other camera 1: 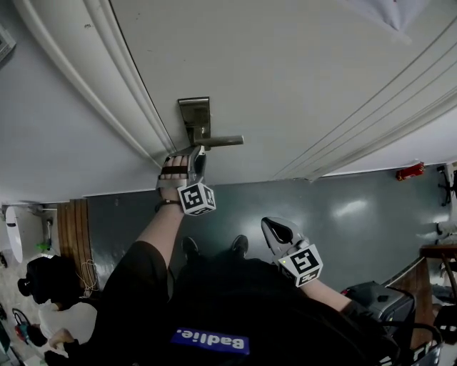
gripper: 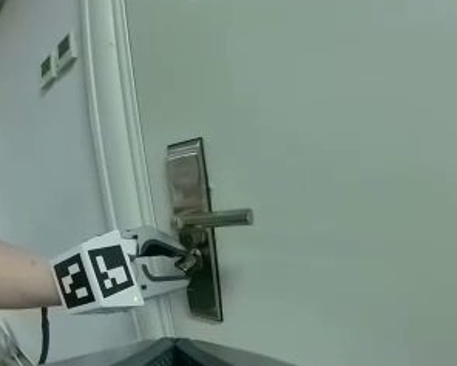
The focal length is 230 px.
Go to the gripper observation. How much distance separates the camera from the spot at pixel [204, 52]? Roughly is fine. Somewhere near 371 millimeters.
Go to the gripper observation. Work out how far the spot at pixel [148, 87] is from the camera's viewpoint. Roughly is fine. It's about 421 millimeters away.
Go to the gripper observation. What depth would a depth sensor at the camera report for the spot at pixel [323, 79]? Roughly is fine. That's 309 millimeters.
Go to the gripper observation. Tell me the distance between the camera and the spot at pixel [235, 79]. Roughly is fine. Roughly 357 millimeters.
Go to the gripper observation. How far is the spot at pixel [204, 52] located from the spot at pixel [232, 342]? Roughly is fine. ~524 millimeters
